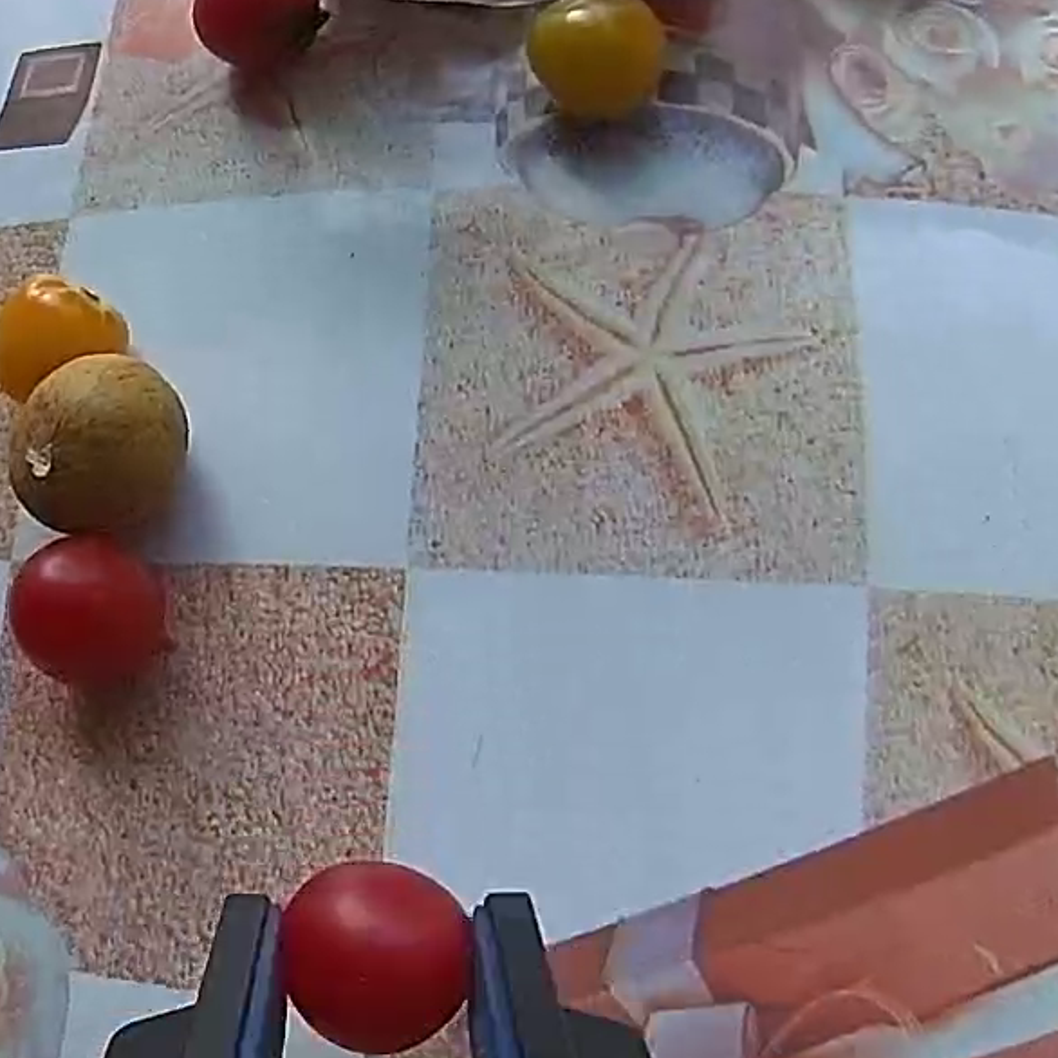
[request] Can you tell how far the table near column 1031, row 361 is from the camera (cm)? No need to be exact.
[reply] 14 cm
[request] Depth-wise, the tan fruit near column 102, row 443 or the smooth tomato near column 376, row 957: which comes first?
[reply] The smooth tomato
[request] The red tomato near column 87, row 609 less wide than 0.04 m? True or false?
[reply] True
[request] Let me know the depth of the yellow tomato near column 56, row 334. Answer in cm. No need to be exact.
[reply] 16 cm
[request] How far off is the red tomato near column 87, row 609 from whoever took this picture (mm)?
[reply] 148 mm
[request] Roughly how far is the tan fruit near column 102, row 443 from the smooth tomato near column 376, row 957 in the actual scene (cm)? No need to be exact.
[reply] 8 cm
